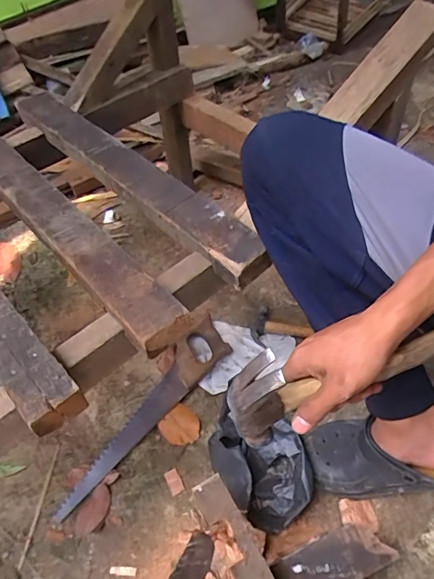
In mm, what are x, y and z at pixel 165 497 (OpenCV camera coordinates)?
(-81, 327, 698)

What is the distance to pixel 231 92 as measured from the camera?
1.60 m

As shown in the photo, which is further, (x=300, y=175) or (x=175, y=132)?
(x=175, y=132)

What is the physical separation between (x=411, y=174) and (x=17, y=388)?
0.47m

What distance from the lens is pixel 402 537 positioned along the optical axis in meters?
0.64

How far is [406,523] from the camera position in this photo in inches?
25.49

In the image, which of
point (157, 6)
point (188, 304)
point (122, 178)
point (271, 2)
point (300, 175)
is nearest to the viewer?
point (300, 175)

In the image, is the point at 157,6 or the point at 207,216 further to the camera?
the point at 157,6

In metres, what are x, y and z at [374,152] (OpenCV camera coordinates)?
(0.166, -0.144, 0.478)

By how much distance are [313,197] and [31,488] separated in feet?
2.05

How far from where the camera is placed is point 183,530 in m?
0.67

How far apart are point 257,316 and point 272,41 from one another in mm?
1508

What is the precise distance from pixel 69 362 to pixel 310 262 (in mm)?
300

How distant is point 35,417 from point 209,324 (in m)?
0.47

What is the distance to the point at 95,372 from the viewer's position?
1.804 feet

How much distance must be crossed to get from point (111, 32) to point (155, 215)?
45.4 cm

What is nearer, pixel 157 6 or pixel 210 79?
pixel 157 6

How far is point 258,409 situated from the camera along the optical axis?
38.6cm

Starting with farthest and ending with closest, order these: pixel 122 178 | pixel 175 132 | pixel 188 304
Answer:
pixel 175 132 > pixel 122 178 > pixel 188 304

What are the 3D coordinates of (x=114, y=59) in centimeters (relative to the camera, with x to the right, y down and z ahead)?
(-19.3, -43.2, 88.7)

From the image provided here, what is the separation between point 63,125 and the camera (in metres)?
0.80

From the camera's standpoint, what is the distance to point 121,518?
0.69 metres

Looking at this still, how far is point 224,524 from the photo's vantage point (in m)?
0.53
